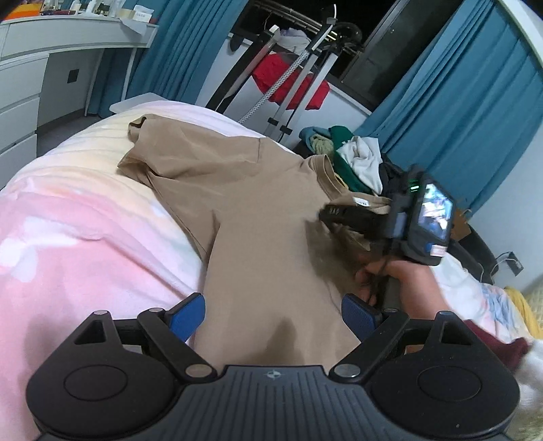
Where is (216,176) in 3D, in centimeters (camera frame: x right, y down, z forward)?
(-7.7, -7.8, 30.6)

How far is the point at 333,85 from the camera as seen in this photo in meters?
1.433

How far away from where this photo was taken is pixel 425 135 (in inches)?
59.17

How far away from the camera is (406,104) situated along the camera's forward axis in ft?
4.474

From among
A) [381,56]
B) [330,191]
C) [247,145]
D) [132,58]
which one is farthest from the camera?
[381,56]

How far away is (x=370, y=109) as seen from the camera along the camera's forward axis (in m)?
1.538

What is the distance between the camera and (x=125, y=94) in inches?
52.77

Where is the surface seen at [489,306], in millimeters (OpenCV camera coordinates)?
(948, 304, 800)

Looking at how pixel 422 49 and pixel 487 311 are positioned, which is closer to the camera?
pixel 487 311

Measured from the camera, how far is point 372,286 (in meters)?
0.280

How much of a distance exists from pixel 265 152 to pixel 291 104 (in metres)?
1.000

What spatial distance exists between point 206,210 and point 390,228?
0.192m

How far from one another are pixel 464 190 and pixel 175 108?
7.333ft

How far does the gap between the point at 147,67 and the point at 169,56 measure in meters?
0.186

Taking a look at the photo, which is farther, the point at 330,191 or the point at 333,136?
the point at 333,136

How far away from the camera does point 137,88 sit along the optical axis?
4.487 ft

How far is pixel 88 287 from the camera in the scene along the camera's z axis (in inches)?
5.57
